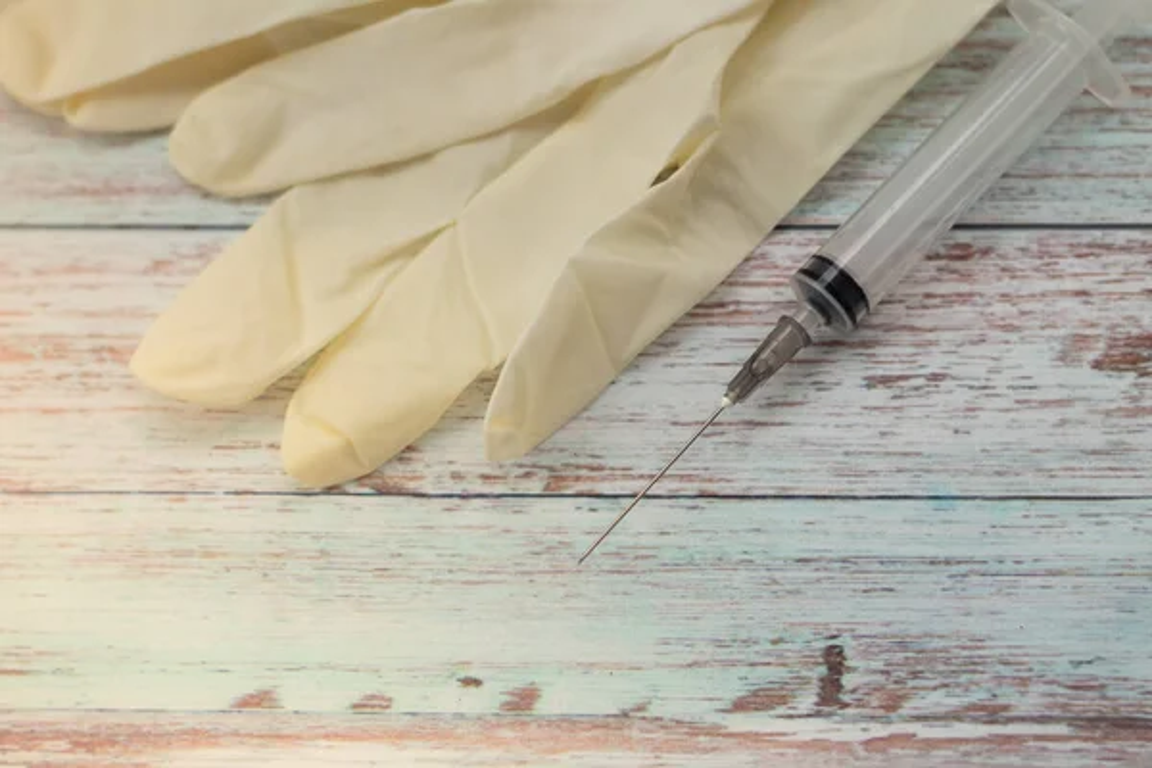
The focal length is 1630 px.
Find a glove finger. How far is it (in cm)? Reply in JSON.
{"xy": [498, 264], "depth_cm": 24.2}
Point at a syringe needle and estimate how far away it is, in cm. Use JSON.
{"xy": [655, 480], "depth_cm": 23.9}
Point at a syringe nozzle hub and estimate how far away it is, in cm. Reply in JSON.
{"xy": [770, 358], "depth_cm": 23.6}
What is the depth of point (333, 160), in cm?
24.7
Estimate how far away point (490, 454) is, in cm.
23.9
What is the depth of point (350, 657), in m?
0.24
